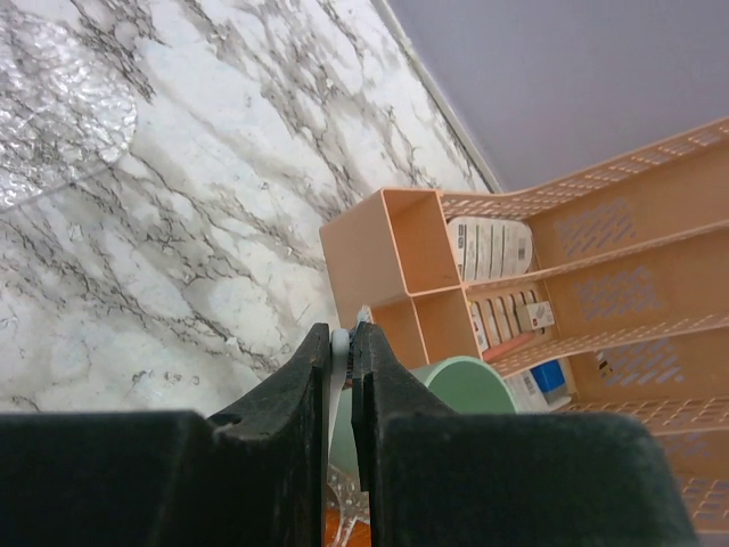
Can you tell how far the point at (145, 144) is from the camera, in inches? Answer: 12.6 inches.
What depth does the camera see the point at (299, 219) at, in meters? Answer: 0.386 meters.
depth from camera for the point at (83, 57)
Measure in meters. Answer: 0.308 meters.
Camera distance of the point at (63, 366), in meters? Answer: 0.258 meters.
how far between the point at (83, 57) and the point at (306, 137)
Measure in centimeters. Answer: 17.9 centimeters.
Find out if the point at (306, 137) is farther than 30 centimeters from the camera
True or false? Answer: True.
